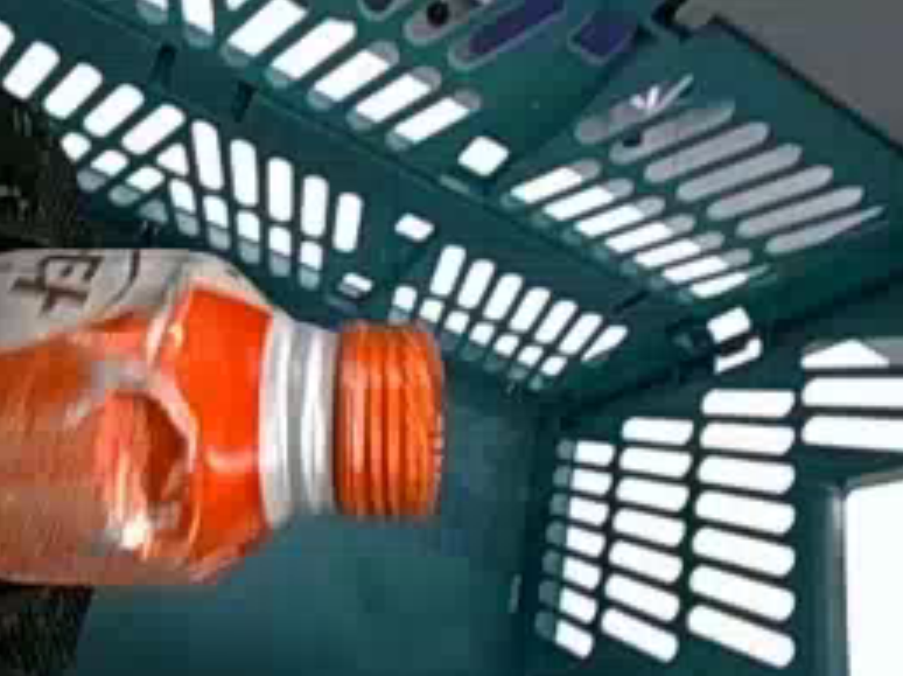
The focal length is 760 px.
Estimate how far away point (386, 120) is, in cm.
23.2
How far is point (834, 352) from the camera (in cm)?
24.5
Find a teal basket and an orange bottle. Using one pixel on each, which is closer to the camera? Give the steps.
Teal basket: at (600, 169), depth ≈ 23.1 cm
Orange bottle: at (33, 415), depth ≈ 13.1 cm
Compare the depths: 13.1 < 23.1
Closer to the camera: orange bottle
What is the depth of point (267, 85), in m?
0.227
